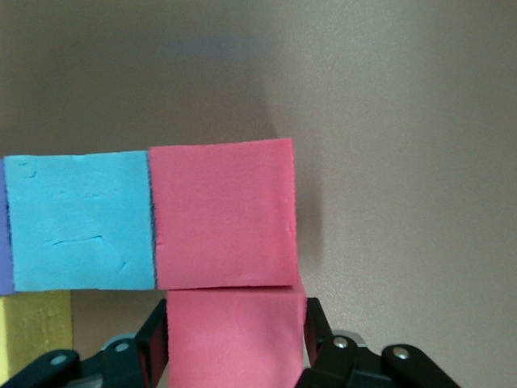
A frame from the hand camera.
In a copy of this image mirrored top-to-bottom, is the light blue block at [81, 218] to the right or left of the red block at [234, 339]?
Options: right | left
left
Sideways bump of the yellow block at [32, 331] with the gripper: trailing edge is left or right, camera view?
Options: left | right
right
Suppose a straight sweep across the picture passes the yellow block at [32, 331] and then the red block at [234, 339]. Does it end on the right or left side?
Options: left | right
right
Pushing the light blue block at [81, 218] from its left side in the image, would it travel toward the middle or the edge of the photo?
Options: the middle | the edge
the middle
